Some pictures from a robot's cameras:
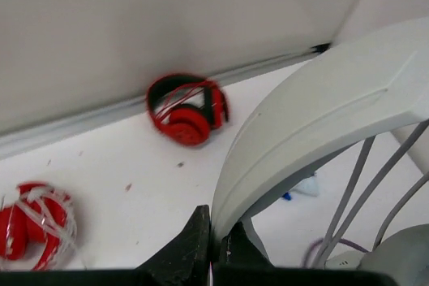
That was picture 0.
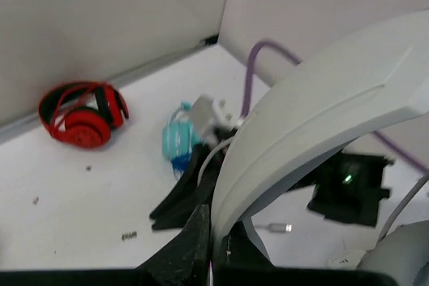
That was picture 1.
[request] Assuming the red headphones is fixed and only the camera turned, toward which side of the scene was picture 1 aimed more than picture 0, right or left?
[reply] right
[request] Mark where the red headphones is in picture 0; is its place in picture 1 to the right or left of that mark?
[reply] left
